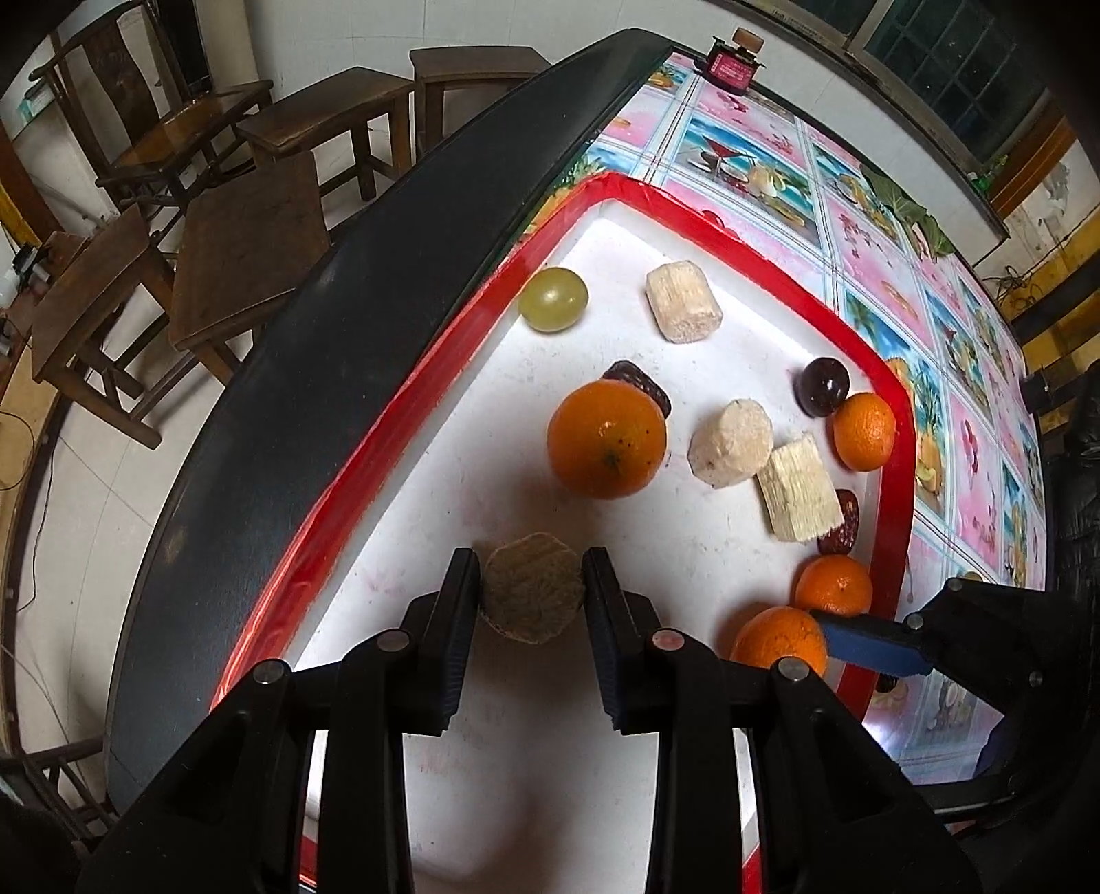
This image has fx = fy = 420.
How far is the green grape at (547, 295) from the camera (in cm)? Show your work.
Physical span ~ 2.4 cm
Endpoints: (530, 278), (576, 323)
Span in pixels = sqrt((576 - 530)**2 + (323 - 278)**2) = 64 px
Distance = focal length * physical span / span in pixels = 420 * 2.4 / 64 = 15.8 cm
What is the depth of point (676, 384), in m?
0.163
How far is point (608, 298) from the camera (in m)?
0.172
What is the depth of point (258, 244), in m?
0.475
